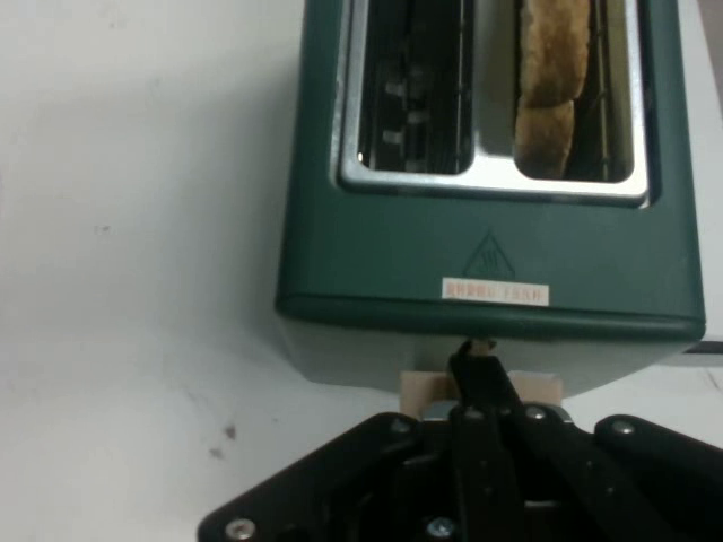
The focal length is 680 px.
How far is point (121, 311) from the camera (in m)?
0.369
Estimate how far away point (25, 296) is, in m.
0.371
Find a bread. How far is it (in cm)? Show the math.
Location: (552, 79)
Edge pixels: (521, 52), (588, 54)
Size in pixels = sqrt((588 - 521)**2 + (54 - 52)**2) = 67 px
Real size ~ 1.8 cm
Depth = focal length * real size / size in pixels = 680 * 1.8 / 67 = 18.3 cm
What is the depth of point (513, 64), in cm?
21.5
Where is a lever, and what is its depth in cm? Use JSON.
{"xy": [420, 391], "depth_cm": 18.1}
